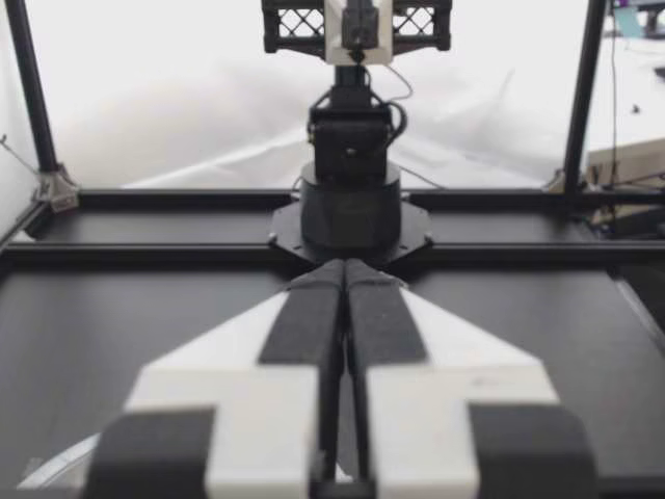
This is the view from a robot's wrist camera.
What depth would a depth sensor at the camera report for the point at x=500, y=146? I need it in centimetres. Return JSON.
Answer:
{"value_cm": 108.3}
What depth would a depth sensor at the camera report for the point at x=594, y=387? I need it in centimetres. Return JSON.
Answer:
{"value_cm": 59.8}
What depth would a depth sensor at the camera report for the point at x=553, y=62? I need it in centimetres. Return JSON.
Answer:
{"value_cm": 104.8}
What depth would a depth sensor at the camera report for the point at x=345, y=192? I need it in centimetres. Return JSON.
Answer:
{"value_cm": 67.0}
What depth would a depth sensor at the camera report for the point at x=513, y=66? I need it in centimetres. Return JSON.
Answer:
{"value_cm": 106.4}
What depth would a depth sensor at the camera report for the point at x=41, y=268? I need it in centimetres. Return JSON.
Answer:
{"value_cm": 78.0}
